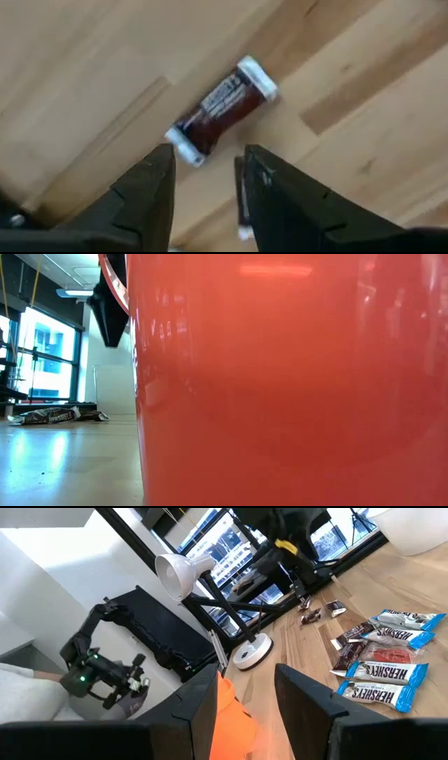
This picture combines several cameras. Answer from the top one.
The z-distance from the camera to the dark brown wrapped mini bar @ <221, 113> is 24 centimetres.
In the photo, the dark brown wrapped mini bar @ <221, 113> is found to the right of the gripper.
